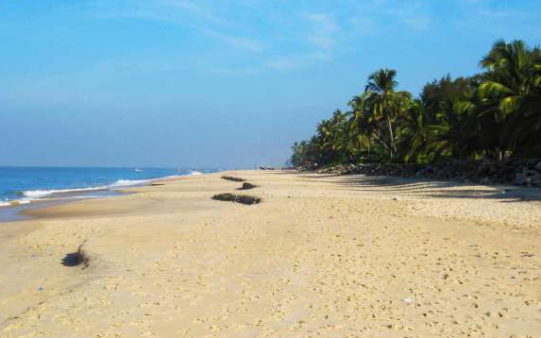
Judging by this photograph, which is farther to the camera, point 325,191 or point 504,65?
point 504,65

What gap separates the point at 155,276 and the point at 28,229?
9.49 meters

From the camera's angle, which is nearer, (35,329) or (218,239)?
(35,329)

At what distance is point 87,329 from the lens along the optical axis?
543cm

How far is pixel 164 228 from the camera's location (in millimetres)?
13330

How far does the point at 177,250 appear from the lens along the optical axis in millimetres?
9935

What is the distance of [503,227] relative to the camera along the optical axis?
11.7 m

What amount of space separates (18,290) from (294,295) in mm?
4269

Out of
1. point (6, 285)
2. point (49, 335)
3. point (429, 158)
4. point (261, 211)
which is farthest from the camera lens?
point (429, 158)

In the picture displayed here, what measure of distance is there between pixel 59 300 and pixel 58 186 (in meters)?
59.3

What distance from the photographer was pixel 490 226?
11905 millimetres

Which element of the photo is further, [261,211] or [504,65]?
[504,65]

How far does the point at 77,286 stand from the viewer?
7.40 meters

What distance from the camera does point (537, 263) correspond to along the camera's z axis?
7915mm

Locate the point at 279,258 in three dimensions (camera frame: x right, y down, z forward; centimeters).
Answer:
(17, 159, 895)

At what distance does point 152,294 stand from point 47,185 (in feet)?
208

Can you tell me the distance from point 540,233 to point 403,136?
38.7 meters

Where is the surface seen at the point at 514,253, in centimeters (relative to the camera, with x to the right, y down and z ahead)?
(423, 147, 872)

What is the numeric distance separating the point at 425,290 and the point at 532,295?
1262 millimetres

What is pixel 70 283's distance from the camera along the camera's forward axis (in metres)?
7.79

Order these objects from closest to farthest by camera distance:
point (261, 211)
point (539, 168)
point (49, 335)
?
point (49, 335)
point (261, 211)
point (539, 168)

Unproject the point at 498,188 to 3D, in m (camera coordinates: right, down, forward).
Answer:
(10.38, 0.88, 22.89)

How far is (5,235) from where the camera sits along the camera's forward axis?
47.1ft
